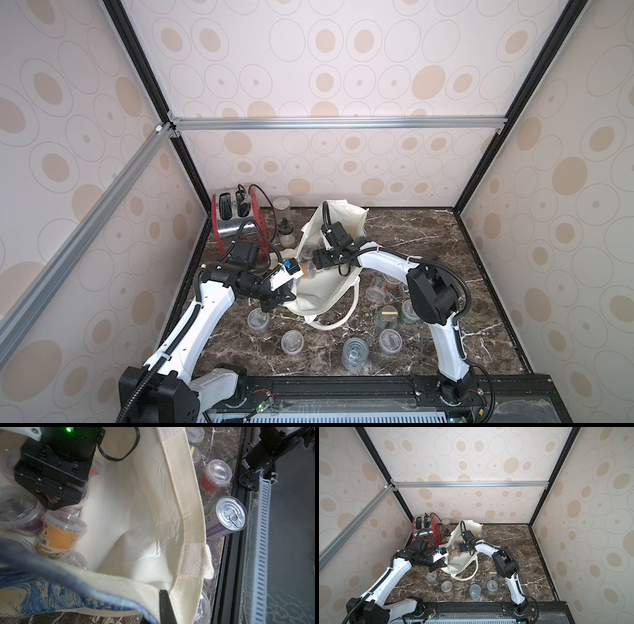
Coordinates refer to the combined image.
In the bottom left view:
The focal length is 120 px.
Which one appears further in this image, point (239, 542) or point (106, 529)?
point (239, 542)

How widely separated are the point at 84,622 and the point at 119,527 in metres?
0.18

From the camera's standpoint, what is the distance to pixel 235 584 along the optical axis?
29.2cm

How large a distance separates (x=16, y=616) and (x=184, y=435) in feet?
1.21

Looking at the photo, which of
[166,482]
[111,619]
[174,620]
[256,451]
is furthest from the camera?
[256,451]

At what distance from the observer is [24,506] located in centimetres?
19.7

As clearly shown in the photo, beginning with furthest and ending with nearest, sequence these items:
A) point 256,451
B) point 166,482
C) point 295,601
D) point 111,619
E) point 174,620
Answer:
point 256,451 > point 295,601 > point 111,619 > point 166,482 > point 174,620

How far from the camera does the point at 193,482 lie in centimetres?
15.5

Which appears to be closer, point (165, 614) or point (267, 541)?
point (165, 614)

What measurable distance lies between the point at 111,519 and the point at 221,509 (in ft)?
0.80

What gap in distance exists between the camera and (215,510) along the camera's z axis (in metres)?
0.25

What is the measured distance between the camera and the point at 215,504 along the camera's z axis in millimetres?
255

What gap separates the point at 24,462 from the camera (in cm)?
13.2

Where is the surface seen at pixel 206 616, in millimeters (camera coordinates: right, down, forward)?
(85, 145, 201)

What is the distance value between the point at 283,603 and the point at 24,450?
55.0cm

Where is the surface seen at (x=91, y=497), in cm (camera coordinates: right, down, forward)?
(-15.4, -6.1, 28.0)

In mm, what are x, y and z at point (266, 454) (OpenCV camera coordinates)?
(313, -193, 344)

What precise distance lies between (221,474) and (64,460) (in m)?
0.33

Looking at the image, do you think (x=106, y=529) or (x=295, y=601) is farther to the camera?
(x=295, y=601)

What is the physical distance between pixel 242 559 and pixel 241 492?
0.20m

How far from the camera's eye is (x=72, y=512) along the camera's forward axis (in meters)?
0.25

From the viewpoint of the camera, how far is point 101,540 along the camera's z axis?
0.870ft

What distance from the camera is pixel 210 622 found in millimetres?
256
